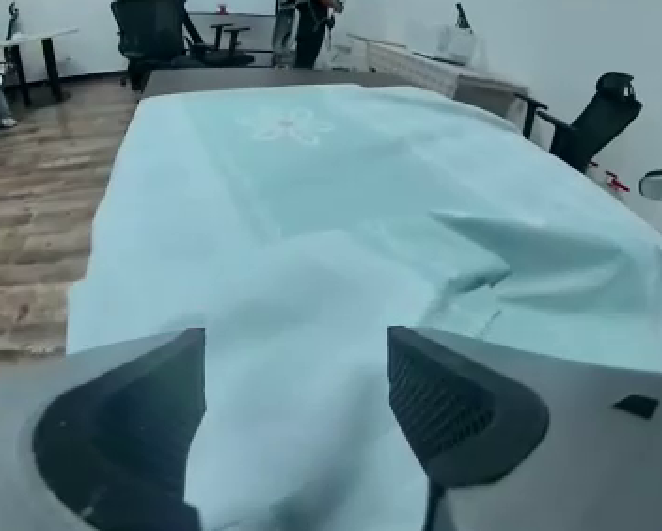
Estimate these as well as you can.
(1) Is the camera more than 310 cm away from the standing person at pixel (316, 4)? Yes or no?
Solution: no
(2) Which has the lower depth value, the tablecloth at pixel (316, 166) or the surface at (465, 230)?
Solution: surface at (465, 230)
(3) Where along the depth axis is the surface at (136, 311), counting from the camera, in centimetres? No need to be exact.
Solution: 17
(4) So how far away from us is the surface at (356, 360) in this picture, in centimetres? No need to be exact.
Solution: 18
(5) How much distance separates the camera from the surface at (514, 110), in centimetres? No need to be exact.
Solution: 200
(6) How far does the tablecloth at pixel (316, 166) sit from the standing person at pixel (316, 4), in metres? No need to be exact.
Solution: 2.34
